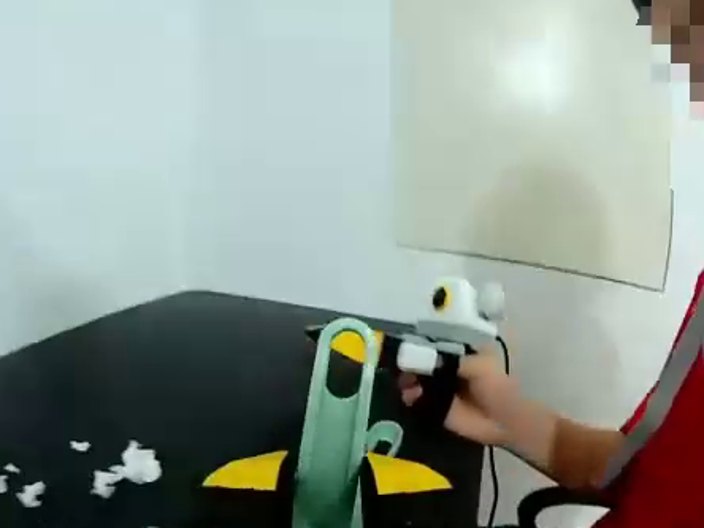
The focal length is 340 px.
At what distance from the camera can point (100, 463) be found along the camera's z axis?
0.194 m

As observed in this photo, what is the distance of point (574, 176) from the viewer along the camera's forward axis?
0.520 meters

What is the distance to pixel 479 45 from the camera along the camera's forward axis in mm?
527

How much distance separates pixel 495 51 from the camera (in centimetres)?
51.9

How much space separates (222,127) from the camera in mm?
742

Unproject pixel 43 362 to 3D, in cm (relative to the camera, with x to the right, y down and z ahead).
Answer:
(-47.2, 13.6, 33.3)

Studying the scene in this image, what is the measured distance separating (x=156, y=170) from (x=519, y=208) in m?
0.775

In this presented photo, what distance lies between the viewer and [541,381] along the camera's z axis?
1.916 ft

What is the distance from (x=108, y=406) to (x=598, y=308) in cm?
81.5

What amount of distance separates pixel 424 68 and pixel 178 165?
1.983 feet

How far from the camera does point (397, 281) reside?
66.6 cm

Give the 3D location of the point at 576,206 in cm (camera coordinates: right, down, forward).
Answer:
(42.7, -12.0, 52.9)

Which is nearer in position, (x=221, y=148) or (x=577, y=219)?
(x=577, y=219)

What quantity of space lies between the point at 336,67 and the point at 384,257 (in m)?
0.424

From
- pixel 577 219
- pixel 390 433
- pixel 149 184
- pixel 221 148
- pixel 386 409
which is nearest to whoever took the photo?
pixel 390 433

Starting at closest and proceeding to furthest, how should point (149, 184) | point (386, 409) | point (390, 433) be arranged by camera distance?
point (390, 433) < point (386, 409) < point (149, 184)

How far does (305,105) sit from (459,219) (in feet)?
1.317

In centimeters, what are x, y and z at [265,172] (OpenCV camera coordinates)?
(-19.2, -21.1, 72.4)

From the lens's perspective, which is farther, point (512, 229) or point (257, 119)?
point (257, 119)

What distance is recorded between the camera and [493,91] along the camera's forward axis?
0.541 m

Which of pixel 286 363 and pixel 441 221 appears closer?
pixel 286 363

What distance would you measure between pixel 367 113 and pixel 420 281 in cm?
35.4

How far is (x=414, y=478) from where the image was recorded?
0.260 ft
